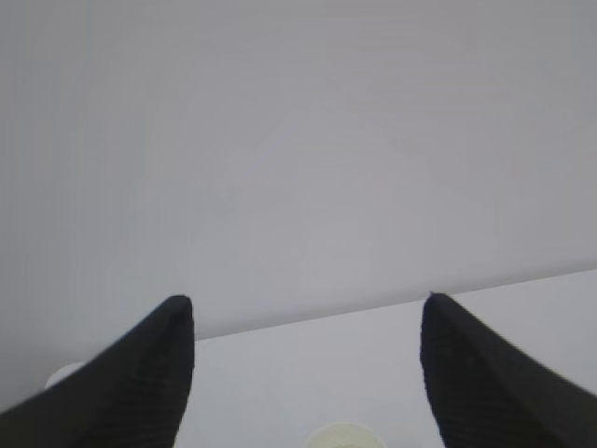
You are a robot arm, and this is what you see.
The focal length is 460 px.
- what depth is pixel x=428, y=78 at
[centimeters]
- 54.4 cm
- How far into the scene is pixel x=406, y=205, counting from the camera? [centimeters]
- 62.0 cm
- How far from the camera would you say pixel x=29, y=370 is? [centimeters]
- 65.5 cm
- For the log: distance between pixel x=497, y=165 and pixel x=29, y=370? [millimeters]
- 706 mm
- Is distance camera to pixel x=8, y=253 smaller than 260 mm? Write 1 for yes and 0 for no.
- 0
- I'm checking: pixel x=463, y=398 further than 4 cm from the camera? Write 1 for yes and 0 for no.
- 1
